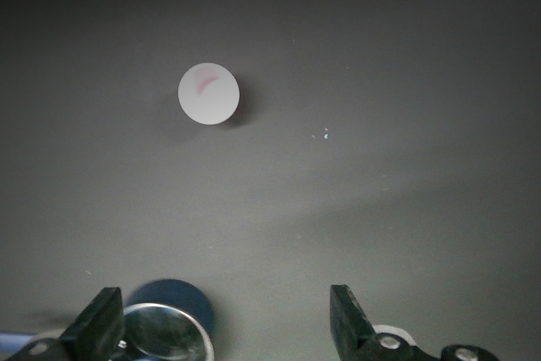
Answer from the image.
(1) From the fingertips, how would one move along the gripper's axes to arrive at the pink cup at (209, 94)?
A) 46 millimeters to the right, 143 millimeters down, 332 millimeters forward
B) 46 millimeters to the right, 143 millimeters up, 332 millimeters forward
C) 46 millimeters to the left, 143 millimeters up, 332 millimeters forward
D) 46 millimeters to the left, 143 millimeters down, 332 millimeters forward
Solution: C
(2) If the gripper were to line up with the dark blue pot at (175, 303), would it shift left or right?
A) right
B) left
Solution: B
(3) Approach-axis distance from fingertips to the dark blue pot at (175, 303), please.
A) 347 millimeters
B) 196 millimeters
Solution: A
